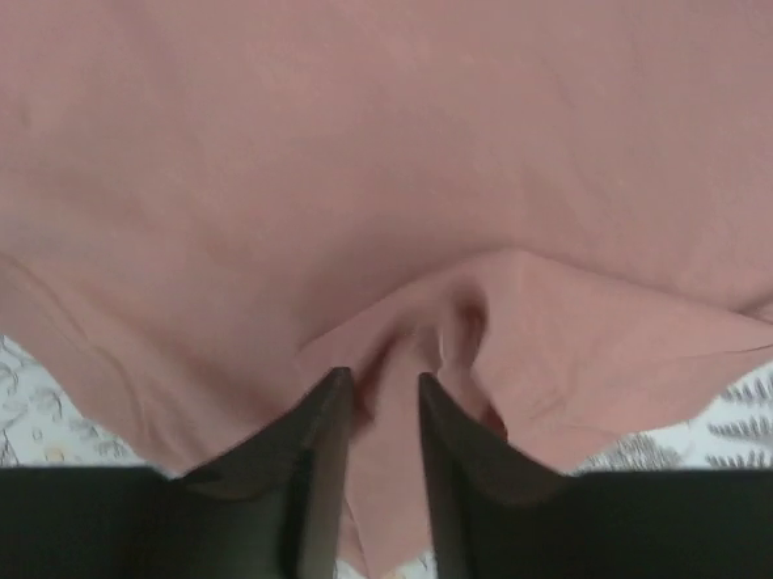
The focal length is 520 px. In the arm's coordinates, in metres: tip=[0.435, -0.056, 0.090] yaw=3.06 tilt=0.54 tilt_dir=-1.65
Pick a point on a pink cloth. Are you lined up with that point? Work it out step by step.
Pink cloth: pixel (543, 203)
Where the gripper would land: (383, 306)
Gap right in the picture ~ 0.063 m
Gap up in the picture ~ 0.042 m
Picture right, in the arm's axes = (cos(yaw), sin(yaw)) = (cos(3.06), sin(3.06)) = (-0.997, 0.082)
Picture up, in the arm's axes = (-sin(yaw), cos(yaw)) = (-0.082, -0.997)
Move = gap right * picture right + gap up * picture up = 0.063 * (-0.997, 0.082) + 0.042 * (-0.082, -0.997) = (-0.066, -0.037) m
New position = tip + move = (0.435, -0.056) + (-0.066, -0.037) = (0.369, -0.093) m
Distance to move = sqrt((-0.066)**2 + (-0.037)**2) = 0.076 m
Lined up (within 0.02 m)? 0.076 >= 0.02, so no
